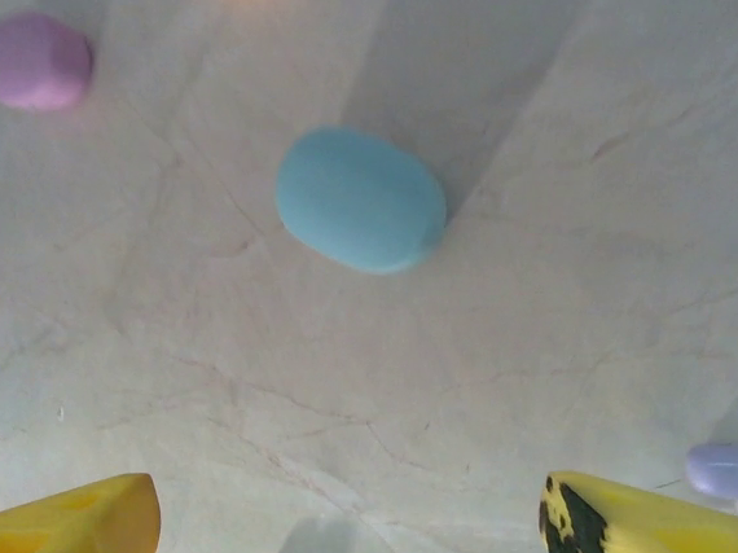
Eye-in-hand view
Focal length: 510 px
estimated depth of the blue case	16.1 cm
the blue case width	4.1 cm
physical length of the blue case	6.0 cm
